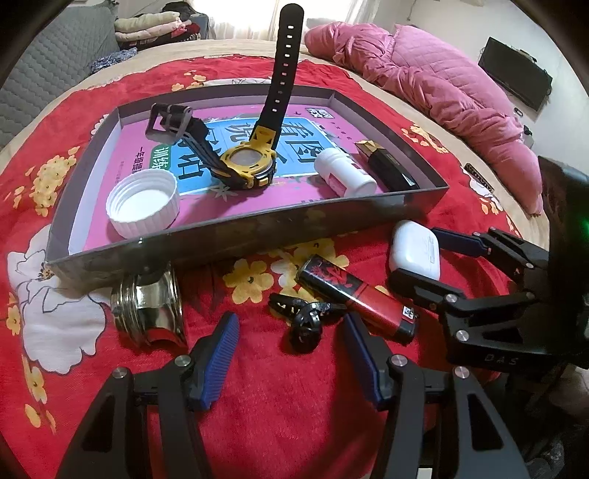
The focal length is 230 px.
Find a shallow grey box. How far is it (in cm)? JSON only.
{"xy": [258, 236], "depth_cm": 11.8}
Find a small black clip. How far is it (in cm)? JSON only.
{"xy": [306, 317], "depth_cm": 10.7}
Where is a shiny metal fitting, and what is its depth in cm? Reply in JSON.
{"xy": [147, 313], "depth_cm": 7.5}
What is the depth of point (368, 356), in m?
0.080
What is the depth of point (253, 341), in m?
0.105
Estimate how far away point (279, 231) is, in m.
0.122
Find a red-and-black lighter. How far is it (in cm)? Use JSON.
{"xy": [361, 302], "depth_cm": 12.0}
